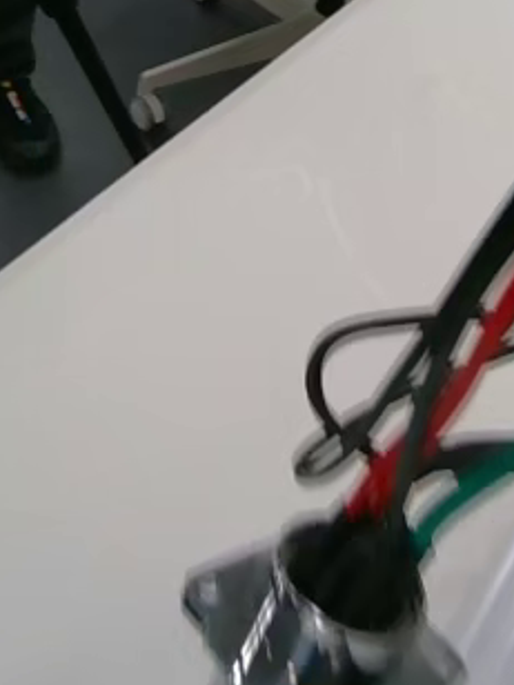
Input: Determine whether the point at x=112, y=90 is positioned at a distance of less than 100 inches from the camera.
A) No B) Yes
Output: B
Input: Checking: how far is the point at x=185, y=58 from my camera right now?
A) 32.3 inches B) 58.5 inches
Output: B
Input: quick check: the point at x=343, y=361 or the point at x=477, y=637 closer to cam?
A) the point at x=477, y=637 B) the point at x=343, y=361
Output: A
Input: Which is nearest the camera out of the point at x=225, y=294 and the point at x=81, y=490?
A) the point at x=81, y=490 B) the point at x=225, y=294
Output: A
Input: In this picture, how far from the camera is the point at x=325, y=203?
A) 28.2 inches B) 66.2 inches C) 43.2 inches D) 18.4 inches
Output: D
